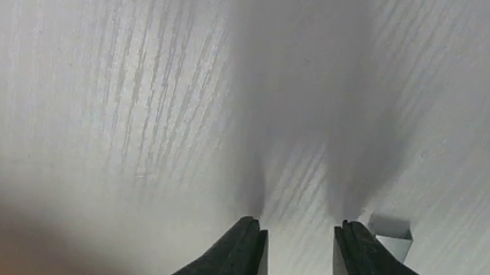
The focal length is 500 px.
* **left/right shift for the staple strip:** Right 2.9 centimeters
